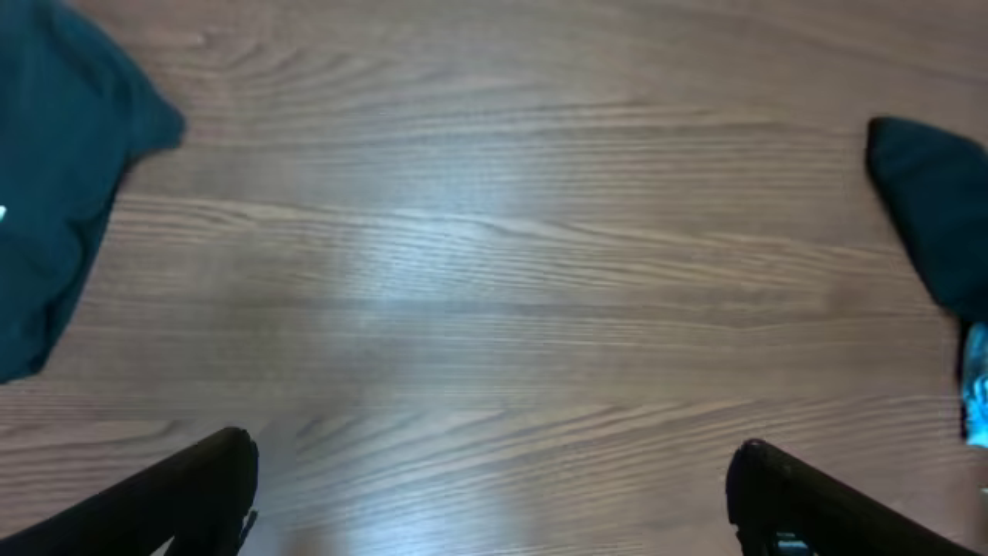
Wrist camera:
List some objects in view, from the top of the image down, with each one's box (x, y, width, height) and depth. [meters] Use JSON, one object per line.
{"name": "dark teal cloth", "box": [0, 0, 184, 381], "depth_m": 0.314}
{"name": "dark teal cloth", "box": [866, 117, 122, 206], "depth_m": 0.531}

